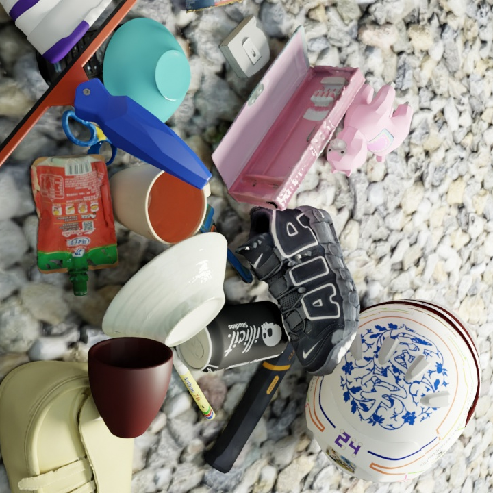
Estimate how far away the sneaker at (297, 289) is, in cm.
82.2
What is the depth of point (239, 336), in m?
0.796
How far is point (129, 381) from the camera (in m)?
0.626
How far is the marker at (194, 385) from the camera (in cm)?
84.6
